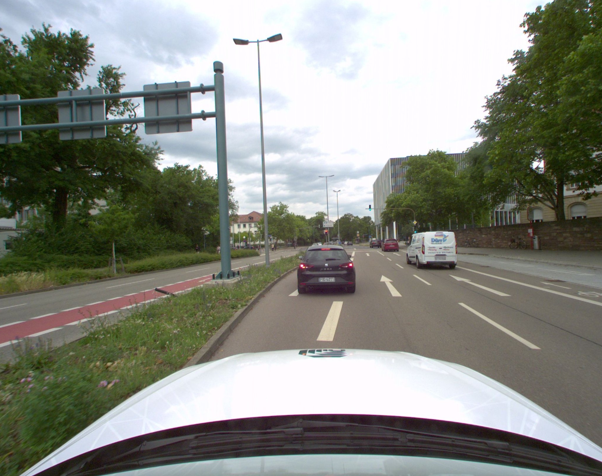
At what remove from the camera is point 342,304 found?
6981mm

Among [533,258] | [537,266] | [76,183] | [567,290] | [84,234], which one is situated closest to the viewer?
[567,290]

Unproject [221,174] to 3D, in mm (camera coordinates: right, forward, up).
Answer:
(-2684, 9946, 2115)

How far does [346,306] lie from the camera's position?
6691 millimetres

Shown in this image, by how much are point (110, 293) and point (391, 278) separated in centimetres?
1097

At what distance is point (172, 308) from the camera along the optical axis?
6518 millimetres

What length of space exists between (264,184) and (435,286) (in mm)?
9772

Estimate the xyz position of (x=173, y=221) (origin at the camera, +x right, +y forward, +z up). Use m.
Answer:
(-16.24, 37.90, 2.12)

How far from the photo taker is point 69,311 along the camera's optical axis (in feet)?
26.6

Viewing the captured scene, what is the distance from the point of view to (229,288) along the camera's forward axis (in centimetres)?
761

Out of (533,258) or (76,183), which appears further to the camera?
(76,183)

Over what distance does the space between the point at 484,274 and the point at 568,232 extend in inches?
560

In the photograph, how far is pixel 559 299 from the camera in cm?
677

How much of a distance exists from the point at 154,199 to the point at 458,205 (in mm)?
44280

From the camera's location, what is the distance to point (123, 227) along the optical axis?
18860 millimetres

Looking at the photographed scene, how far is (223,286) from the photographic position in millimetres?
8199

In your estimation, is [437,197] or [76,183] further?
[437,197]

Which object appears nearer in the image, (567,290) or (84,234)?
(567,290)

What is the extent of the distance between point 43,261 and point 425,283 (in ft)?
79.9

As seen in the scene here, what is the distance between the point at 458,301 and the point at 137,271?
1956 cm

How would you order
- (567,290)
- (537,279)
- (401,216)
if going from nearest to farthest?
1. (567,290)
2. (537,279)
3. (401,216)

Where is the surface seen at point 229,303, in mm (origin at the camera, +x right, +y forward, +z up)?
(-1557, 6435, -1435)

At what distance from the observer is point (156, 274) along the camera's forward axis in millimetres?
18841
